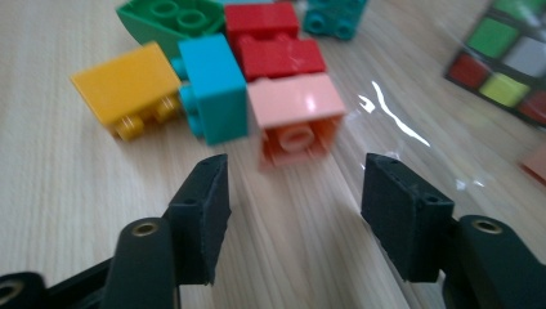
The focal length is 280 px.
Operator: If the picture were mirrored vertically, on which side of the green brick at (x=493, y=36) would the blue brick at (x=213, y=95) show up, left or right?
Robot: left
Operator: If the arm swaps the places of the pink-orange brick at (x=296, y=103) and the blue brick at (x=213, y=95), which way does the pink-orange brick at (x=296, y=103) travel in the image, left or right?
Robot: left
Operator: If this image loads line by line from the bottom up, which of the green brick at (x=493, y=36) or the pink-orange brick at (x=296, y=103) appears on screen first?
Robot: the pink-orange brick
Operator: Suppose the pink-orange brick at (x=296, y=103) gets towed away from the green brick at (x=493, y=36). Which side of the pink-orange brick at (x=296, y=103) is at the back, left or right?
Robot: right
